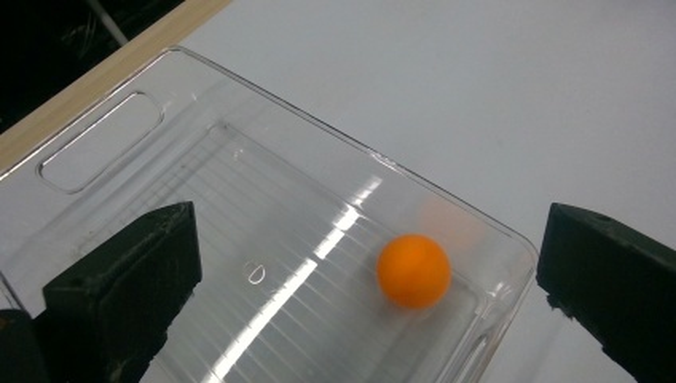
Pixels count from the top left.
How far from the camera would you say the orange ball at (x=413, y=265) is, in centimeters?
17.8 centimeters
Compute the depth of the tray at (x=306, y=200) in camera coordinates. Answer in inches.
10.0 inches
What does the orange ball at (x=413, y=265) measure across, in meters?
0.039 meters
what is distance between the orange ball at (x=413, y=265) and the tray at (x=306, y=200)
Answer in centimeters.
10.3 centimeters
